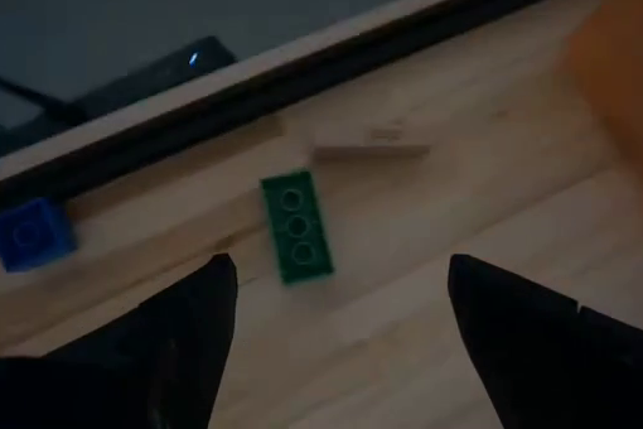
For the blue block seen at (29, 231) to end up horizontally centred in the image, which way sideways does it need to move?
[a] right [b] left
a
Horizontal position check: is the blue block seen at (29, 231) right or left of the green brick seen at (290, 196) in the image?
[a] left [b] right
a
